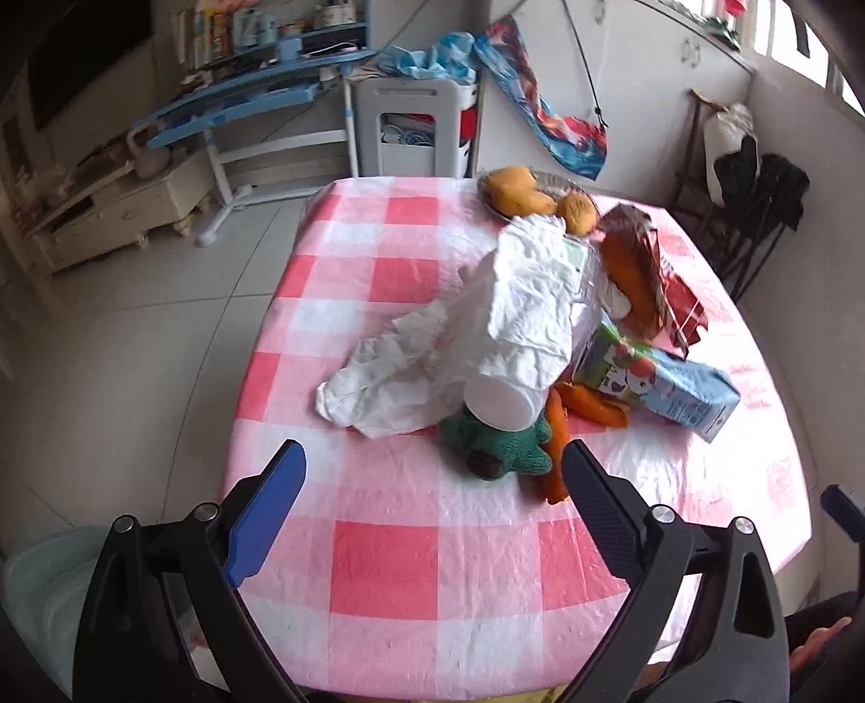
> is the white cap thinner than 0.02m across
no
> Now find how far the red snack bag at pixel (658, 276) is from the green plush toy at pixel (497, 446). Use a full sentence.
The distance separating the green plush toy and the red snack bag is roughly 0.181m.
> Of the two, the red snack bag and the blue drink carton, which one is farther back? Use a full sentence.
Between the blue drink carton and the red snack bag, the one that lies farther from the camera is the red snack bag.
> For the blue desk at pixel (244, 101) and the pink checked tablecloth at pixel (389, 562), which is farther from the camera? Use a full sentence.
Between the blue desk and the pink checked tablecloth, the greater distance from the camera belongs to the blue desk.
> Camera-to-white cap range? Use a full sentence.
From the look of it, the white cap is 0.154m from the camera.
